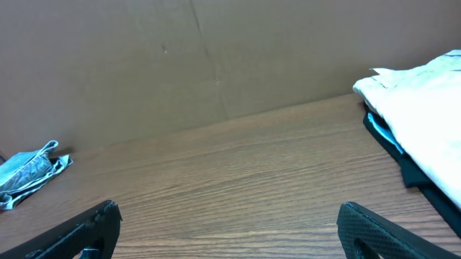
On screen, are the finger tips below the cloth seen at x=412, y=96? Yes.
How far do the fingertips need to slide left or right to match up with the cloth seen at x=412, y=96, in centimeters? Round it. Right by 31cm.
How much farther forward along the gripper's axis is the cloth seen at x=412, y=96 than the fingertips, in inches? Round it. 12in.
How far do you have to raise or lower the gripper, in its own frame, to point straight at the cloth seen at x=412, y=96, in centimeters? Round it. Down by 4cm.
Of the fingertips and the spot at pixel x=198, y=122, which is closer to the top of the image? The spot at pixel x=198, y=122.
